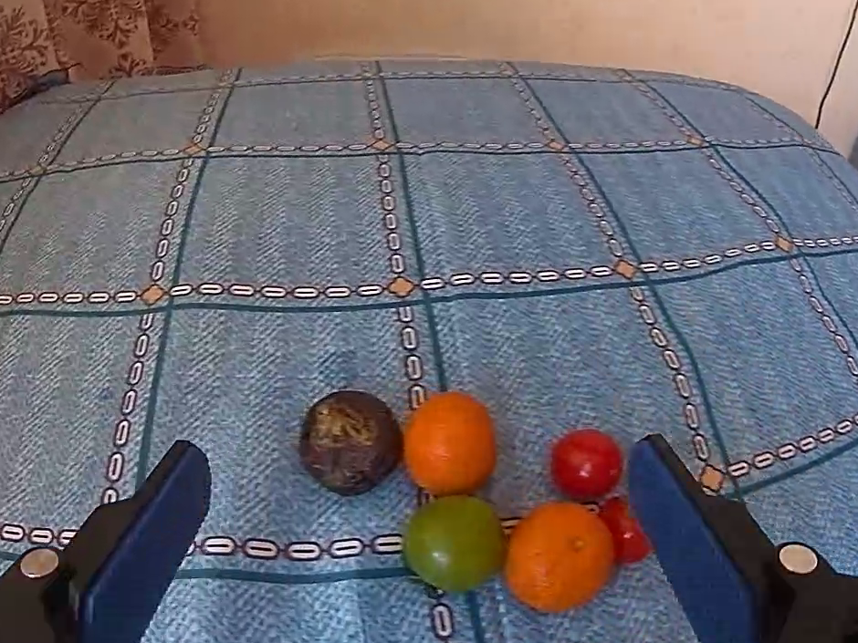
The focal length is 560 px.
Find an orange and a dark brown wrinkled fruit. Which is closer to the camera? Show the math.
Orange: at (562, 556), depth ≈ 16.7 cm
Dark brown wrinkled fruit: at (350, 445), depth ≈ 19.9 cm
Depths: 16.7 < 19.9
Closer: orange
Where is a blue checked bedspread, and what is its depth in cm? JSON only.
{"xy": [141, 264], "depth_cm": 27.9}
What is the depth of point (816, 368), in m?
0.256
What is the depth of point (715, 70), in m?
1.109
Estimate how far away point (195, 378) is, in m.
0.233
